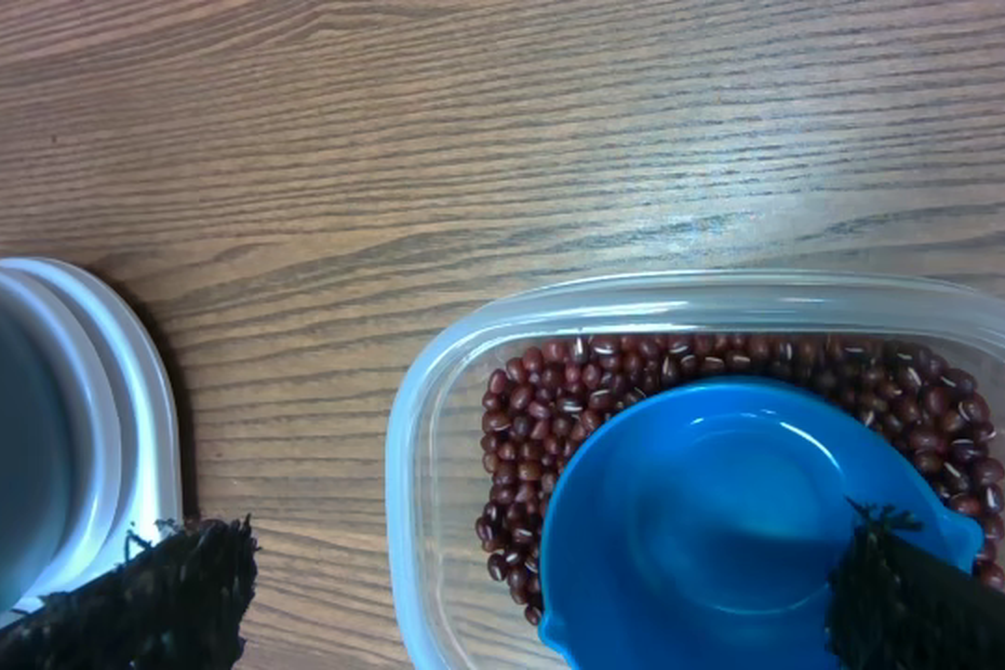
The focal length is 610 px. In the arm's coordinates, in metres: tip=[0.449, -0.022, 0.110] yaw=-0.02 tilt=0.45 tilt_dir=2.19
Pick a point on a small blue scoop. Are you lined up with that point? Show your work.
Small blue scoop: pixel (702, 520)
Spot straight below the gripper: (608, 468)
Error right in the picture: about 0.021 m
Error up in the picture: about -0.016 m
Picture right, in the arm's axes = (cos(yaw), sin(yaw)) = (cos(-0.02), sin(-0.02)) = (1.000, -0.020)
Picture up, in the arm's axes = (-sin(yaw), cos(yaw)) = (0.020, 1.000)
Move = error right * picture right + error up * picture up = 0.021 * (1.000, -0.020) + (-0.016) * (0.020, 1.000) = (0.021, -0.016) m
Target = tip + move = (0.449, -0.022) + (0.021, -0.016) = (0.470, -0.038) m
Distance to move = sqrt(0.021^2 + (-0.016)^2) = 0.026 m
Lined up (within 0.02 m)? 0.026 >= 0.02, so no
